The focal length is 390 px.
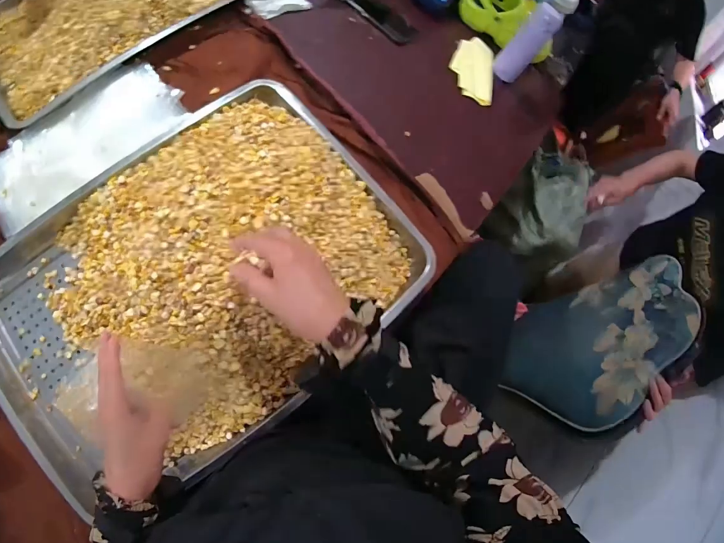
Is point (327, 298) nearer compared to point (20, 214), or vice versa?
point (327, 298)

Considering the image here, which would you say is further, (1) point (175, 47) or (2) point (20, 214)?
(1) point (175, 47)

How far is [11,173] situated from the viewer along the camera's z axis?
374 millimetres

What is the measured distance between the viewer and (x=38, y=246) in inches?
15.37

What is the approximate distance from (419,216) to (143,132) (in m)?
0.442

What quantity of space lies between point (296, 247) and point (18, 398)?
0.413 meters

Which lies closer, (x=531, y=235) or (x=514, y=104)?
(x=514, y=104)

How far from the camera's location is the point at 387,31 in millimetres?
708

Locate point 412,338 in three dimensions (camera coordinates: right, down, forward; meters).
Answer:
(0.073, 0.093, 0.539)

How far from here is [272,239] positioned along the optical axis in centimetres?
34.4

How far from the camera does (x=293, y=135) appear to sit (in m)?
0.512

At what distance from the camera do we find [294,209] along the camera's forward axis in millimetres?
474

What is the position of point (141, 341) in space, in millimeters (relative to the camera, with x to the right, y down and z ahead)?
(-248, 89, 395)

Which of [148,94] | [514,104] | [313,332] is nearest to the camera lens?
[313,332]

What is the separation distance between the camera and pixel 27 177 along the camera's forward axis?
0.386 metres

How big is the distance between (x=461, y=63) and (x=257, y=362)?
0.717m

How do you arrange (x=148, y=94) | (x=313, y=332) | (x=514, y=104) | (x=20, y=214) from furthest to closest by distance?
(x=514, y=104) → (x=148, y=94) → (x=20, y=214) → (x=313, y=332)

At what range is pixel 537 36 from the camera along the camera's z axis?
0.639 metres

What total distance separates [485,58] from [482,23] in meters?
0.086

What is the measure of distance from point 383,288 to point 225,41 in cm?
50.9

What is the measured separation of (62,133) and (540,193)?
1.326 m

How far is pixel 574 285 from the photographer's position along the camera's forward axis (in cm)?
113.4

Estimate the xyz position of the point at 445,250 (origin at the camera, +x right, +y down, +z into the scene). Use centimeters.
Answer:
(13.4, -3.0, 61.0)
